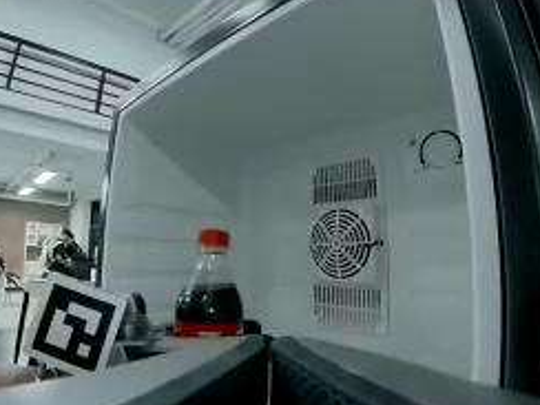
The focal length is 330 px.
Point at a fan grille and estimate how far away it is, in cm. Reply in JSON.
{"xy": [344, 244], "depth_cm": 38.3}
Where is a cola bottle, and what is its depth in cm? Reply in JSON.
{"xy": [211, 291], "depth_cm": 27.6}
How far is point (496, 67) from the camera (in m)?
0.09
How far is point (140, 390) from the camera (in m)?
0.07
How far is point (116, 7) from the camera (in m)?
4.45
